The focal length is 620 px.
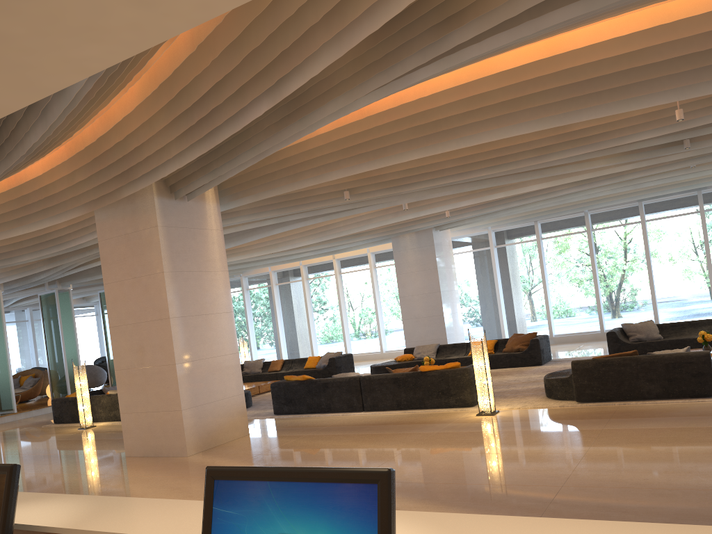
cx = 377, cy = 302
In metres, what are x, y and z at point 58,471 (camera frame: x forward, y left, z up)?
(8.43, 4.36, -2.31)

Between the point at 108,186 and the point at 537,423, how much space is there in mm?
6200

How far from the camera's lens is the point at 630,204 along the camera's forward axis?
16.2 metres

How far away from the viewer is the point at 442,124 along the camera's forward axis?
24.5 ft

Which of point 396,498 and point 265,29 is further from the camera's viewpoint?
point 396,498

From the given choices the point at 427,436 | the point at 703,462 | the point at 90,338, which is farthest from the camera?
the point at 90,338

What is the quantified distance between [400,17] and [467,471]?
3.99m

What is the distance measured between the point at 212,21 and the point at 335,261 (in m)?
16.1

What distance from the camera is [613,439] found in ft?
20.5

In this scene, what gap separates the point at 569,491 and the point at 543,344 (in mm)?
8431

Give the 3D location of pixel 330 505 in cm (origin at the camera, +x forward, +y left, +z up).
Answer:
(136, 10, -45)

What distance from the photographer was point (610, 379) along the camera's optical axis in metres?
8.02

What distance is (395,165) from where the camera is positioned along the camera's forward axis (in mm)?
9751

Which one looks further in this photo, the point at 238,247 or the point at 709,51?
the point at 238,247

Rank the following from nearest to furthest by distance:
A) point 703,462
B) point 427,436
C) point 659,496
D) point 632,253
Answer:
point 659,496 < point 703,462 < point 427,436 < point 632,253

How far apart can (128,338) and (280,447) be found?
271cm

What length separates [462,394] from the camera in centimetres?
906

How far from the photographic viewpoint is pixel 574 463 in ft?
18.3

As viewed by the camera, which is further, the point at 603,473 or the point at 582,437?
the point at 582,437

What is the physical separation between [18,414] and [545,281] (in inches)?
576

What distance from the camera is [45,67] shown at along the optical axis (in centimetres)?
214

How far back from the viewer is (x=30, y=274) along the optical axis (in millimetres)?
15763

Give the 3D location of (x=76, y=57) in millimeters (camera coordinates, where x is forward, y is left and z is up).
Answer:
(2096, 1024, 834)
